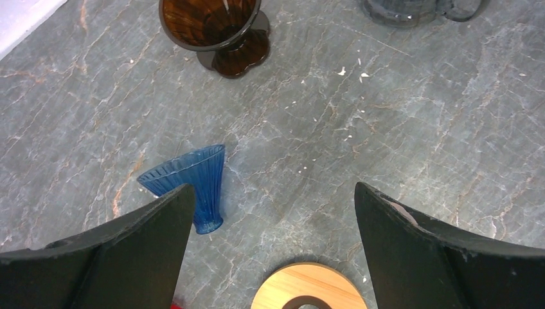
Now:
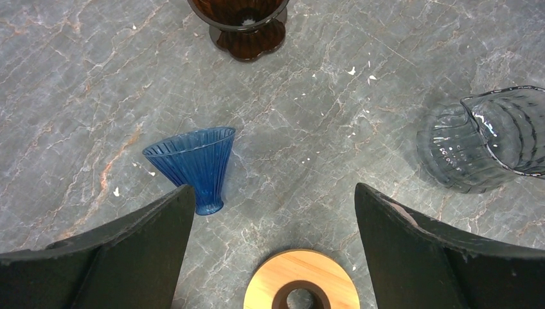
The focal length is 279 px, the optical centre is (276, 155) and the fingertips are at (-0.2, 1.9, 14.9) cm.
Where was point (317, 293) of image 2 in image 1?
[323, 308]
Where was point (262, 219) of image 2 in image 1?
[264, 233]
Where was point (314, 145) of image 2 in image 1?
[310, 153]
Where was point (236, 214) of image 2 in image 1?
[238, 230]
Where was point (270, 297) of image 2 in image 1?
out of view
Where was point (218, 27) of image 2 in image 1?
[193, 50]
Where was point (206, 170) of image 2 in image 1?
[202, 188]
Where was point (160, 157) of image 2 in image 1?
[157, 180]
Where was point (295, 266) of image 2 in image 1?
[298, 281]
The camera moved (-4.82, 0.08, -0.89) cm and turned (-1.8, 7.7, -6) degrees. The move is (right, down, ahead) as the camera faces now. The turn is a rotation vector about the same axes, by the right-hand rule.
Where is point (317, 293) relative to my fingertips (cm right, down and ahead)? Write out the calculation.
Same point in image 1: (323, 308)
Lens distortion: small
Without the rotation = (323, 308) rotated by (1.8, -7.7, 6) degrees = (269, 297)
Parallax in x = 269 - 317 = -48 px
Pixels from centre = 269 - 276 = -7 px
Depth = (focal length × move right - pixels from centre × move ahead) / parallax = (279 × (-4.82) - (-7) × (-0.89)) / (-48) = (-1344.78 - 6.23) / (-48) = -1351.01 / (-48) = 28.1 cm
Right of the camera = (x - centre x) × depth / focal length = (317 - 276) × 28.1 / 279 = 4.1 cm
Down from the camera = (y - centre y) × depth / focal length = (293 - 155) × 28.1 / 279 = 13.9 cm
Offset = (right, down, depth) - fingertips = (4.1, 13.9, 28.1) - (-0.2, 1.9, 14.9) = (4.3, 12.0, 13.2) cm
Would the fingertips close on that exact spot? no
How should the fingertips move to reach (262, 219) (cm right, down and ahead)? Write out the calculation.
Same point in image 1: (264, 233)
Lens distortion: small
Without the rotation = (264, 233) rotated by (1.8, -7.7, 6) degrees = (219, 221)
Parallax in x = 219 - 262 = -43 px
Pixels from centre = 219 - 276 = -57 px
Depth = (focal length × move right - pixels from centre × move ahead) / parallax = (279 × (-4.82) - (-57) × (-0.89)) / (-43) = (-1344.78 - 50.73) / (-43) = -1395.51 / (-43) = 32.5 cm
Right of the camera = (x - centre x) × depth / focal length = (262 - 276) × 32.5 / 279 = -1.6 cm
Down from the camera = (y - centre y) × depth / focal length = (219 - 155) × 32.5 / 279 = 7.5 cm
Offset = (right, down, depth) - fingertips = (-1.6, 7.5, 32.5) - (-0.2, 1.9, 14.9) = (-1.4, 5.6, 17.6) cm
Would the fingertips close on that exact spot? no
